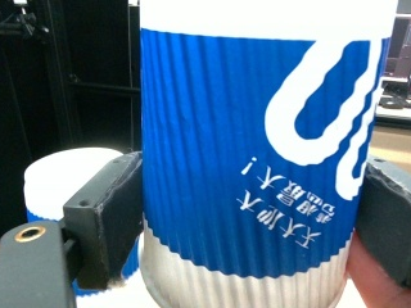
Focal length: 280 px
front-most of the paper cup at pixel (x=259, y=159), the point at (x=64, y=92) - The paper cup at pixel (x=259, y=159).
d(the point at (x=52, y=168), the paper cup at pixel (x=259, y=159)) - 15.1 centimetres.
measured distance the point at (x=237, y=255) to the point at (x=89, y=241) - 3.5 centimetres.
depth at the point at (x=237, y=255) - 6.3 centimetres.
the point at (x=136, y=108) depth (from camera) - 130.6 centimetres.
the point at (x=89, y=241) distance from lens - 6.9 centimetres.
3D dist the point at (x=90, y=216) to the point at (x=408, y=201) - 7.6 centimetres.
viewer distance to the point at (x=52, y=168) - 16.8 centimetres.
